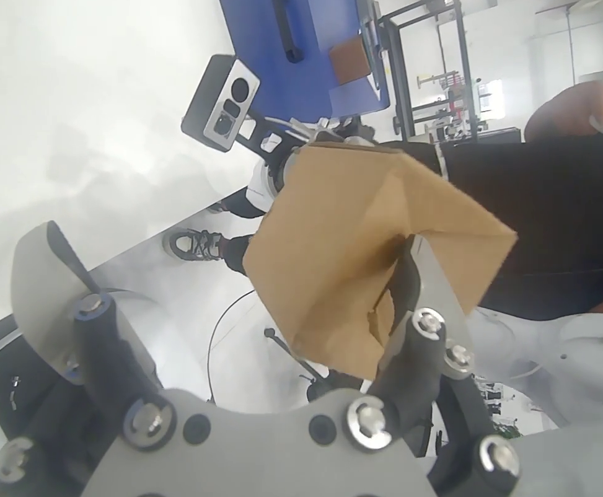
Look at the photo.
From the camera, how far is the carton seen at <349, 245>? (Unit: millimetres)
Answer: about 107 millimetres
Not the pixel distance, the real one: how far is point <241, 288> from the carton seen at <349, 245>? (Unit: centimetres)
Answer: about 151.5 centimetres
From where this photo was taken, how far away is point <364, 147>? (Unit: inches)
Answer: about 4.6 inches
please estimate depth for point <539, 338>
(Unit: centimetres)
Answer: about 37.4 centimetres
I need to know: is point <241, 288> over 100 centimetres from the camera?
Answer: yes
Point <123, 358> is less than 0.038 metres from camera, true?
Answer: no
